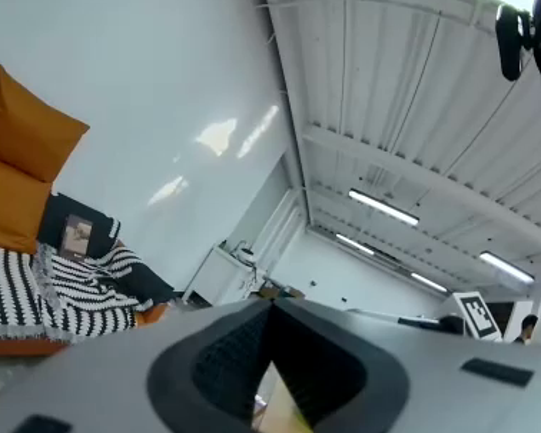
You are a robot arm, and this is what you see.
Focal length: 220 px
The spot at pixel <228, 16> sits 106 centimeters from the camera.
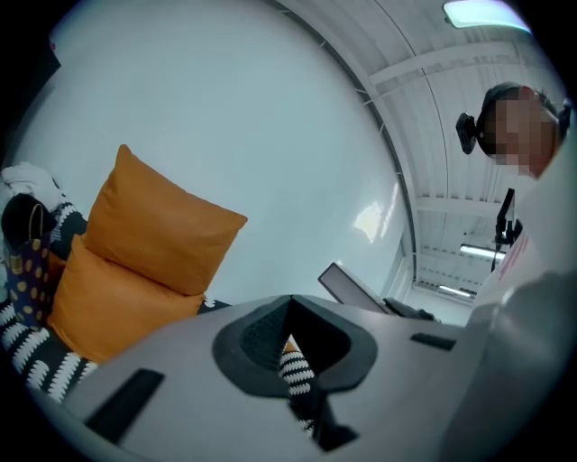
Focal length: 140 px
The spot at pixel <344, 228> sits 85 centimeters from the camera.
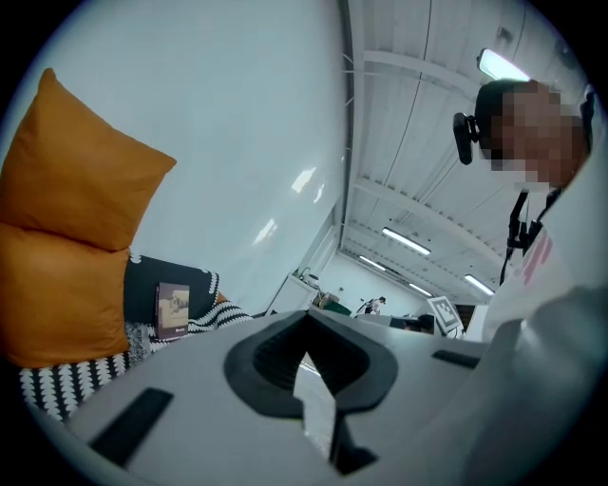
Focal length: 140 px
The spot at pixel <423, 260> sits 306 centimeters from the camera.
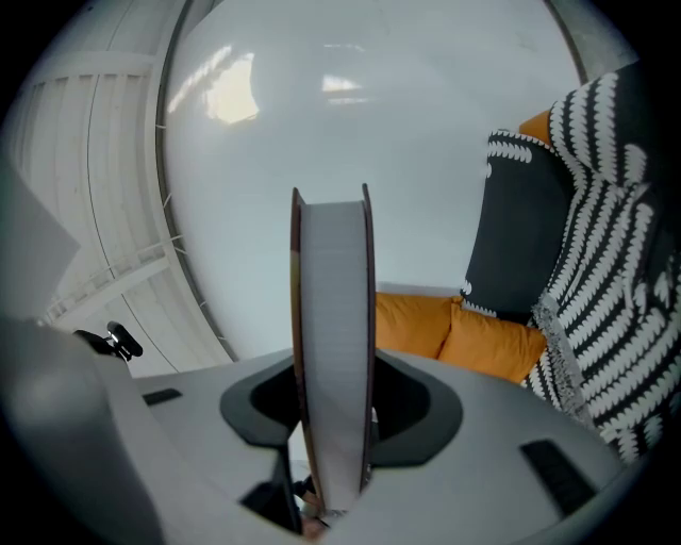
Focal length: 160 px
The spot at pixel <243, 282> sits 86 centimeters from the camera.
